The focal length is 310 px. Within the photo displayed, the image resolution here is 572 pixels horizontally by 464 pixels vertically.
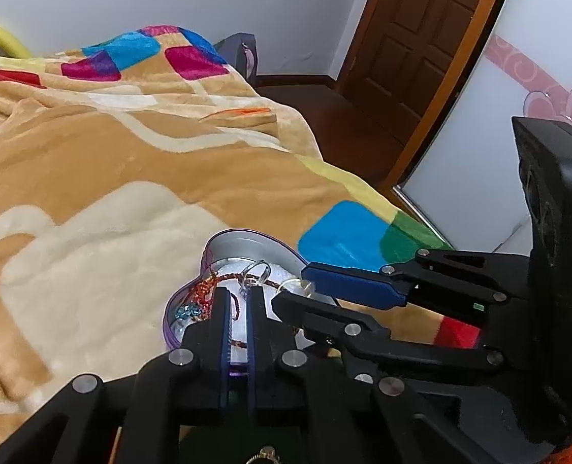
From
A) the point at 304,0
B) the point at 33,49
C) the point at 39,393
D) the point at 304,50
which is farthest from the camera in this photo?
the point at 304,50

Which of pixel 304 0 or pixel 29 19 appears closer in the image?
pixel 29 19

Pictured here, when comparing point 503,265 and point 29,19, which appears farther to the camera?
point 29,19

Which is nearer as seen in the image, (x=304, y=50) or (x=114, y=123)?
(x=114, y=123)

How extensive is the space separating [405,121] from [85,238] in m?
1.922

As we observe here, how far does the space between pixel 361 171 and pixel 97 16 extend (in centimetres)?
139.9

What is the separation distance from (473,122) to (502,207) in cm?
32.0

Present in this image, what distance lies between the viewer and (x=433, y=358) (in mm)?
99

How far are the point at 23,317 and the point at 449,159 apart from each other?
4.146 ft

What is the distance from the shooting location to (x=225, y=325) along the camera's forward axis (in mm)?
96

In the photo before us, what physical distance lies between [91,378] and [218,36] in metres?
1.637

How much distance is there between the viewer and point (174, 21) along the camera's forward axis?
110.6cm

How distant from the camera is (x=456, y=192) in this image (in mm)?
1087

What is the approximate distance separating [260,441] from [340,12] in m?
2.172

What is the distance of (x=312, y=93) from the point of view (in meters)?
1.938

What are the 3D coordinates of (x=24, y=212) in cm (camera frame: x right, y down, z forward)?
(-19.3, -1.2, 17.2)

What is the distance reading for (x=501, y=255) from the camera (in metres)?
0.147

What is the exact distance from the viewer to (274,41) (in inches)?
61.11

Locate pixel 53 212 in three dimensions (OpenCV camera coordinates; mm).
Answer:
(-170, -13, 184)

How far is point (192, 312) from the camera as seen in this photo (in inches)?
6.33

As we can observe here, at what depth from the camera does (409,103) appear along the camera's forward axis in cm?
168.2

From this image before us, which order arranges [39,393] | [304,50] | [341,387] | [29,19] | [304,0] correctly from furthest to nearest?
[304,50] → [304,0] → [29,19] → [39,393] → [341,387]

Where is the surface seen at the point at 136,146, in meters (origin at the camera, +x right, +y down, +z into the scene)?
(-0.131, -0.076, 0.247)
